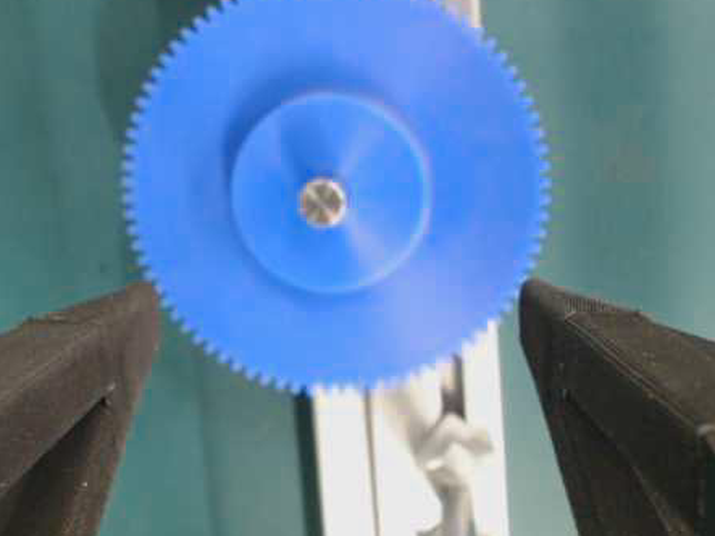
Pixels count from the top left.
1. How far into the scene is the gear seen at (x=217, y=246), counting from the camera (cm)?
Around 30.5 cm.
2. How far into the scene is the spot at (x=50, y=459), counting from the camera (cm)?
Around 13.8 cm.
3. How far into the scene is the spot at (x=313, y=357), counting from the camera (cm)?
Around 31.1 cm.
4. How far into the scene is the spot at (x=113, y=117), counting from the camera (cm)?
Around 36.1 cm.
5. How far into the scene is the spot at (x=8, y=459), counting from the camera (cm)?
Around 11.2 cm.
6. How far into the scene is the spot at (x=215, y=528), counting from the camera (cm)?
Around 38.7 cm.
